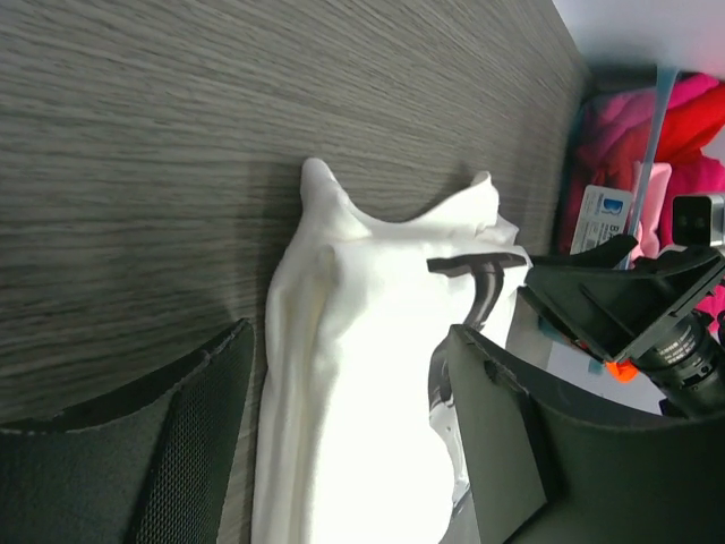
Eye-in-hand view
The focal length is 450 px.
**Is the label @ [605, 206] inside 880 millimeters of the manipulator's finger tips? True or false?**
True.

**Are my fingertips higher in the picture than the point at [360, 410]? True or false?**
True.

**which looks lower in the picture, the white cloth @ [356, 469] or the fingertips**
The white cloth @ [356, 469].

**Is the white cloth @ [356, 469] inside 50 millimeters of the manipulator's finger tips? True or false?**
False.

